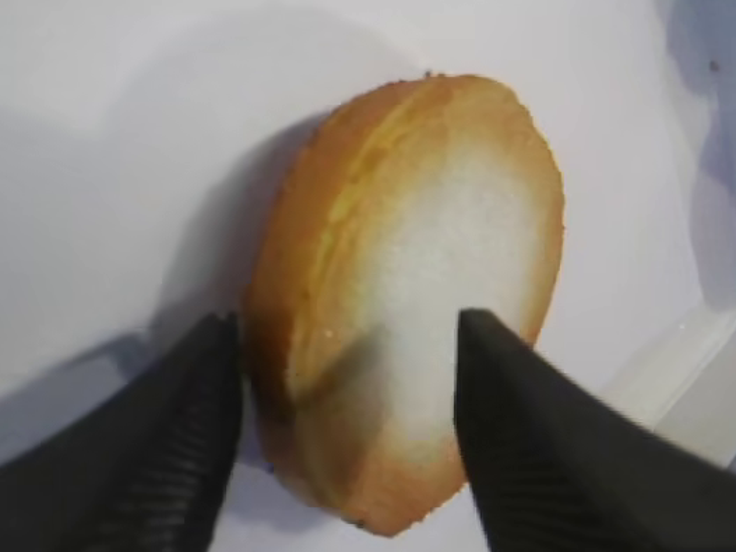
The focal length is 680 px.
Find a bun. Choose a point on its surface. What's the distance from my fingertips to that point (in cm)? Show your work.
Where the fingertips would meet: at (347, 387), depth ≈ 12.1 cm
Bun: at (411, 277), depth ≈ 12.5 cm
Forward = object depth - fingertip depth = 12.5 - 12.1 = 0.4 cm
Right of the fingertips ≈ 1.2 cm
Down from the fingertips ≈ -1.9 cm
Distance = √(forward² + right² + down²) = √(0.4² + 1.2² + (-1.9)²) = 2.3 cm
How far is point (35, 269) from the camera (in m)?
0.11
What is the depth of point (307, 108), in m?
0.14
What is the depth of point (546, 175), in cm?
14.6
